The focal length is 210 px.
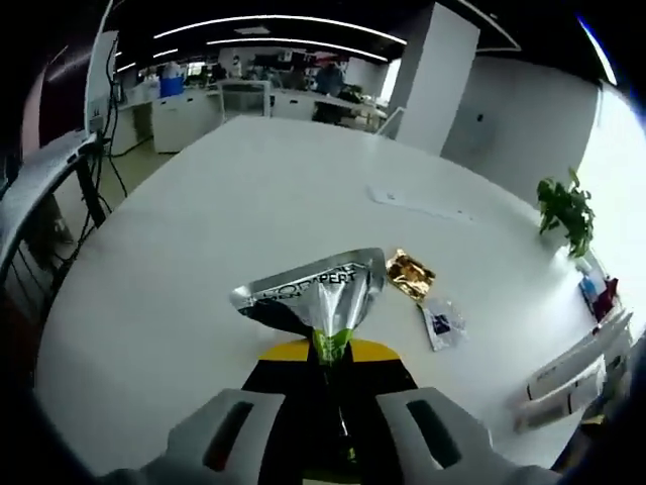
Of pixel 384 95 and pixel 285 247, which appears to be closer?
pixel 285 247

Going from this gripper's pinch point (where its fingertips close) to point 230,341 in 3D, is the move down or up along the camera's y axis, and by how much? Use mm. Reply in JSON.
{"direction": "down", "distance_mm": 32}

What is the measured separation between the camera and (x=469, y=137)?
7.937ft

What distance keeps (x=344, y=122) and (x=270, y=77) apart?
1.912m

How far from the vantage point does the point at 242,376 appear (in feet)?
0.434

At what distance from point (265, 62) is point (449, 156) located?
4.108m

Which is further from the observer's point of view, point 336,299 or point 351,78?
point 351,78

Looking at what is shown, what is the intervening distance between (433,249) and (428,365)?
0.189 meters

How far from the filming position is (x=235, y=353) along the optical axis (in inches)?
5.71

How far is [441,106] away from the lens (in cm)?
201.0

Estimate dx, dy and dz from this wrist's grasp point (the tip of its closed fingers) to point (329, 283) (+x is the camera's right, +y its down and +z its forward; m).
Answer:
(0.004, -0.026, 0.001)

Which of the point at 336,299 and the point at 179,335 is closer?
the point at 336,299

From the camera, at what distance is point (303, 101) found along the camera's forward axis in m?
1.763

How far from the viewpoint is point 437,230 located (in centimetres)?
34.9

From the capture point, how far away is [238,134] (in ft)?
1.729

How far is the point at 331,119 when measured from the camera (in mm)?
3015

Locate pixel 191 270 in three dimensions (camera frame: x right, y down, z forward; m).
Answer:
(-0.142, 0.030, 0.189)

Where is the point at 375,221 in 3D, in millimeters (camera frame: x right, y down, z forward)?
(75, -30, 322)

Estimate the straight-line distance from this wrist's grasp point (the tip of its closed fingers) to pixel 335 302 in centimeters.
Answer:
2.0

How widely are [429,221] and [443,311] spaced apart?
196 millimetres

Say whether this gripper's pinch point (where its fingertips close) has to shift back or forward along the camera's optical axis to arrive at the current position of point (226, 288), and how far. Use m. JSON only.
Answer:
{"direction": "forward", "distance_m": 0.063}

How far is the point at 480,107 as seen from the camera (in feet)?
6.725

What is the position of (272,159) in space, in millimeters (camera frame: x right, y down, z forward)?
(-117, -175, 420)

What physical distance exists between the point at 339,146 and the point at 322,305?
562mm

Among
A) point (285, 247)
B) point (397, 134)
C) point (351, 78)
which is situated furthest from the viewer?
point (351, 78)

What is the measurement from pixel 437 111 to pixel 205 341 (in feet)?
9.778

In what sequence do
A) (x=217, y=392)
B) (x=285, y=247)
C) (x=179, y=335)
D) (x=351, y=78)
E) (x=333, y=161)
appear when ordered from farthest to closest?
1. (x=351, y=78)
2. (x=333, y=161)
3. (x=285, y=247)
4. (x=179, y=335)
5. (x=217, y=392)
